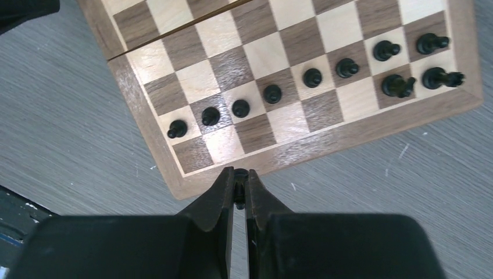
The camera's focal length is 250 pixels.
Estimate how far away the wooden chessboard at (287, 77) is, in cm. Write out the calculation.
Real size ≈ 28.5 cm
Edges: (138, 124), (474, 20)
Apparent size = sqrt((474 - 138)^2 + (124 - 20)^2) = 352 px
Distance from the camera = focal length * real size / apparent size = 250 * 28.5 / 352 = 20.2 cm
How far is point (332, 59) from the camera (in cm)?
20.4
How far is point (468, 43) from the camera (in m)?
0.195
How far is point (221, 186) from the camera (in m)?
0.108
